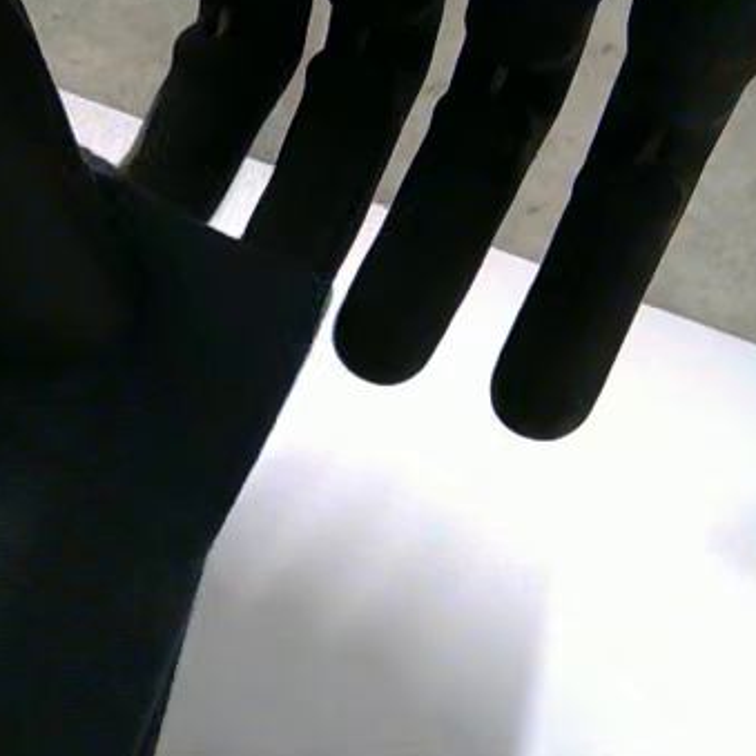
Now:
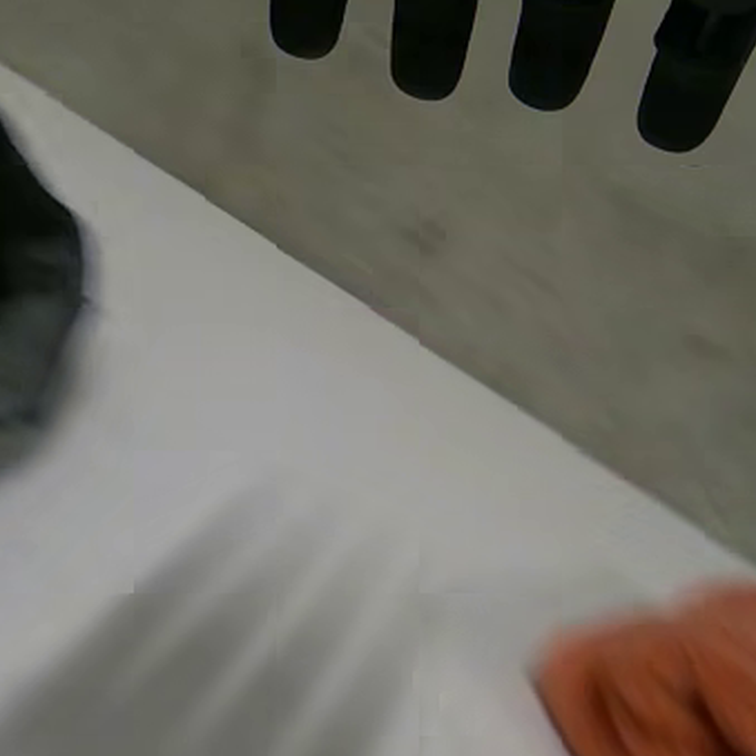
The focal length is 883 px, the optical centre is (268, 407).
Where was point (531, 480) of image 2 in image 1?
[726, 383]
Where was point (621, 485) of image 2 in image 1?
out of view
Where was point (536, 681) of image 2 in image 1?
out of view
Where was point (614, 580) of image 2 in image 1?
out of view
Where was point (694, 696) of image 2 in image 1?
out of view
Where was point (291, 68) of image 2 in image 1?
out of view
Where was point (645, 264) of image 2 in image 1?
out of view
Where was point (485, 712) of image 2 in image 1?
out of view
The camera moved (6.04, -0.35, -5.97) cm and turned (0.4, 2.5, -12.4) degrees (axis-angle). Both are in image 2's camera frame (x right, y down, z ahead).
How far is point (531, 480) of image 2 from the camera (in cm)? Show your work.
In image 1: (726, 383)
Lens distortion: small
Without the rotation = (726, 383) rotated by (-0.4, -2.5, 12.4) degrees = (672, 482)
Shift in x = 672 - 531 = 141 px
Pixels from centre = 672 - 268 = 404 px
Depth = (focal length * move right - pixels from centre * move ahead) / shift = (883 * 6.04 - 404 * (-5.97)) / 141 = (5333.32 - (-2411.88)) / 141 = 7745.2 / 141 = 54.9 cm
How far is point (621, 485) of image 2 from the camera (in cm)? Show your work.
In image 1: out of view, so can't triangulate
Estimated depth ≈ 61.9 cm
